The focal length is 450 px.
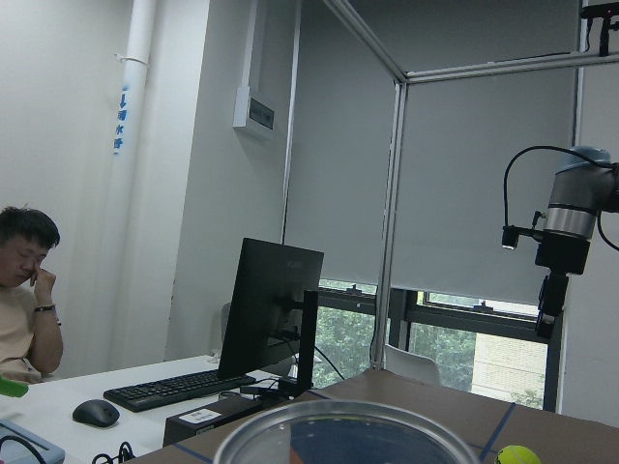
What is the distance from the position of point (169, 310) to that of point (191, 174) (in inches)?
28.44

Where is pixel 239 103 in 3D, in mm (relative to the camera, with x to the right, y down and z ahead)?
(-423, -785, 2710)

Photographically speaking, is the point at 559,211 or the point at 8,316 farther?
the point at 8,316

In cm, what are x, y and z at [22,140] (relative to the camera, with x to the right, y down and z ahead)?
(-145.6, -47.4, 227.1)

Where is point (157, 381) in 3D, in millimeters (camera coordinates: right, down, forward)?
(-434, 421, 1279)

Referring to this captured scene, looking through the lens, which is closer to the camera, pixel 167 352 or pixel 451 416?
pixel 451 416

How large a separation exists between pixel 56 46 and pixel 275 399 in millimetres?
2244

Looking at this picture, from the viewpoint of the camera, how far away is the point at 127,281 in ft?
8.090

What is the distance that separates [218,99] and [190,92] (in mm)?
178

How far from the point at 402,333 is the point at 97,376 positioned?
1.882 meters

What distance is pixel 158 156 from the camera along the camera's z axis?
2.474 meters

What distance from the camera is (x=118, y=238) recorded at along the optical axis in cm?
247.4

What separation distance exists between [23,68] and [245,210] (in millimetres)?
1358

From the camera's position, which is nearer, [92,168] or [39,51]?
[39,51]

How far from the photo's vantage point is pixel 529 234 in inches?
28.86

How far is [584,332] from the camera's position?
6.962 ft

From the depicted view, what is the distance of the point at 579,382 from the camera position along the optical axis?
210.1 cm

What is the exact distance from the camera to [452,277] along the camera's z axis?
2.581 meters

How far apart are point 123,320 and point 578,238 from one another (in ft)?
7.569

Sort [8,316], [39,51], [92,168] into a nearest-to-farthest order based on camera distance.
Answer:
[8,316] → [39,51] → [92,168]

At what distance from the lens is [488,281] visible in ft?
8.165

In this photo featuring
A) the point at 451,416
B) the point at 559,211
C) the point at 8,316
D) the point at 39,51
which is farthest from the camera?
the point at 39,51

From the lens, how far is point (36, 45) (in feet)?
7.513
